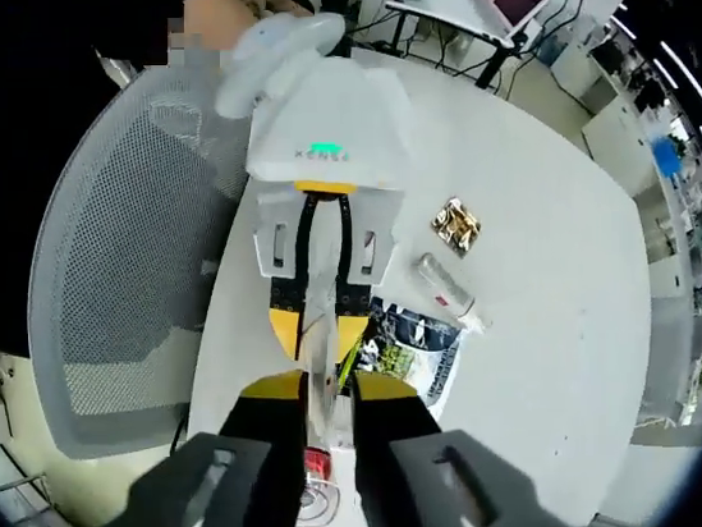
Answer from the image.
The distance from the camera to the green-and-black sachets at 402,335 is two hundred ninety millimetres.
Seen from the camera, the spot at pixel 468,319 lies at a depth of two hundred ninety-two millimetres.
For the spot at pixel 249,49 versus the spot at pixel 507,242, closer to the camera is the spot at pixel 249,49.
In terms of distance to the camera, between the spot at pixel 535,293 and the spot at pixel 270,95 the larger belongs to the spot at pixel 535,293.
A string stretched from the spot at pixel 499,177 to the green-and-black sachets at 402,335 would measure three hundred three millimetres.
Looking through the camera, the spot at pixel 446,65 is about one thousand five hundred sixty-four millimetres away.
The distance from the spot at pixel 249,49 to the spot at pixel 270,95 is twenty millimetres.
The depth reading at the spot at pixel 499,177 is three hundred eighty millimetres.
